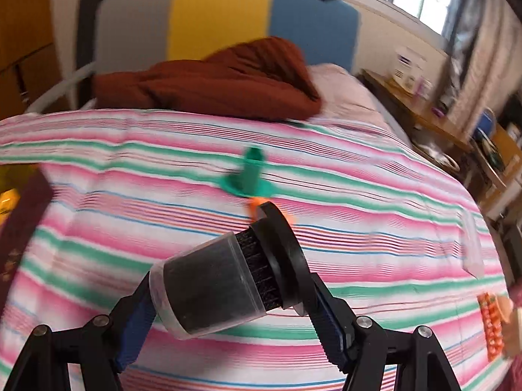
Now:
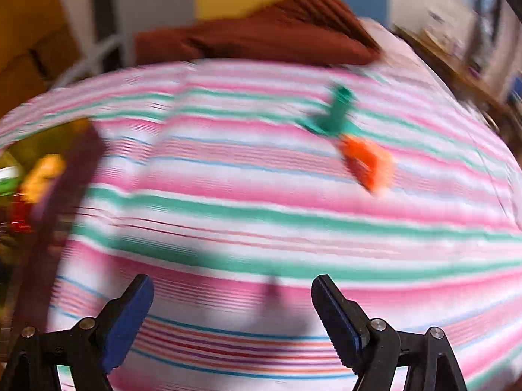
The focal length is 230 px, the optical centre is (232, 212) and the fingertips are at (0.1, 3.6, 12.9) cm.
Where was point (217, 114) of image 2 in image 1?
[144, 170]
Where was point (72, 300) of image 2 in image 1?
[17, 321]
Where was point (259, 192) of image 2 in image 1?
[159, 249]
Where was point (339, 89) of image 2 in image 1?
[253, 151]
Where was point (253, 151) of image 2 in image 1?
[164, 209]
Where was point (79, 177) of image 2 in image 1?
[29, 217]
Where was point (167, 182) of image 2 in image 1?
[91, 233]
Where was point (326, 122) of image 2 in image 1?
[240, 182]
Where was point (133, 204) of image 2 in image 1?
[65, 248]
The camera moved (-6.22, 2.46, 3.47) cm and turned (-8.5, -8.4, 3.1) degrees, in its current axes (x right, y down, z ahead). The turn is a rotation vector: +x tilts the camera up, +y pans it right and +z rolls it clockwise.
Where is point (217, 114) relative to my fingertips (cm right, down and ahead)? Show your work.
Match in image 1: (144, 170)
Lens distortion: too large to triangulate
Depth by eye ≈ 25.7 cm
Right of the camera ≈ -1.8 cm
Down from the camera ≈ -11.9 cm
From the fingertips = (right, down, depth) - fingertips = (-1.8, -11.9, 25.7) - (0.1, 3.6, 12.9) = (-1.9, -15.5, 12.8) cm
Between the fingers? no
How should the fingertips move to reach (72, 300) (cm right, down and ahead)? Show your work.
Match in image 1: (17, 321)
Lens distortion: too large to triangulate
Depth by eye ≈ 15.6 cm
Right of the camera ≈ -14.1 cm
Down from the camera ≈ 7.7 cm
From the fingertips = (right, down, depth) - fingertips = (-14.1, 7.7, 15.6) - (0.1, 3.6, 12.9) = (-14.2, 4.1, 2.7) cm
Between the fingers? no
